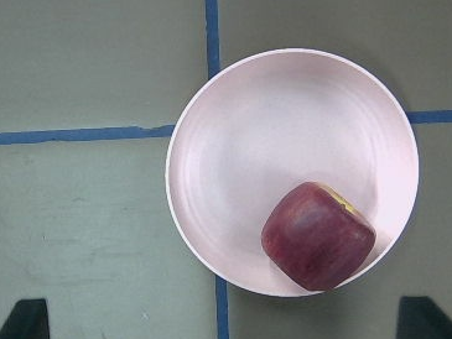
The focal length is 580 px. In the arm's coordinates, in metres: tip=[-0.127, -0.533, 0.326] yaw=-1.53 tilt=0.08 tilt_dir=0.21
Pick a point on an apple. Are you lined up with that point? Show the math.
Apple: pixel (316, 238)
Going straight down, the gripper lands at: (208, 173)
Offset right in the image ≈ 0.075 m
Offset up in the image ≈ -0.038 m
Image right, in the arm's axes = (cos(yaw), sin(yaw)) = (cos(-1.53), sin(-1.53)) = (0.041, -0.999)
Image up, in the arm's axes = (-sin(yaw), cos(yaw)) = (0.999, 0.041)
Move = offset right · image right + offset up · image up = 0.075 · (0.041, -0.999) + (-0.038) · (0.999, 0.041) = (-0.035, -0.076) m
Goal = tip + move = (-0.127, -0.533) + (-0.035, -0.076) = (-0.162, -0.609) m
Distance to move = √((-0.035)² + (-0.076)²) = 0.084 m
Lined up (within 0.02 m)? 0.084 ≥ 0.02, so no
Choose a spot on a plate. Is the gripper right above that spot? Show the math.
Plate: pixel (289, 118)
Going straight down, the gripper lands at: (208, 173)
Offset right in the image ≈ 0.065 m
Offset up in the image ≈ 0.043 m
Image right, in the arm's axes = (cos(yaw), sin(yaw)) = (cos(-1.53), sin(-1.53)) = (0.041, -0.999)
Image up, in the arm's axes = (-sin(yaw), cos(yaw)) = (0.999, 0.041)
Move = offset right · image right + offset up · image up = 0.065 · (0.041, -0.999) + 0.043 · (0.999, 0.041) = (0.046, -0.063) m
Goal = tip + move = (-0.127, -0.533) + (0.046, -0.063) = (-0.081, -0.596) m
Distance to move = √(0.046² + (-0.063)²) = 0.078 m
Lined up (within 0.02 m)? 0.078 ≥ 0.02, so no
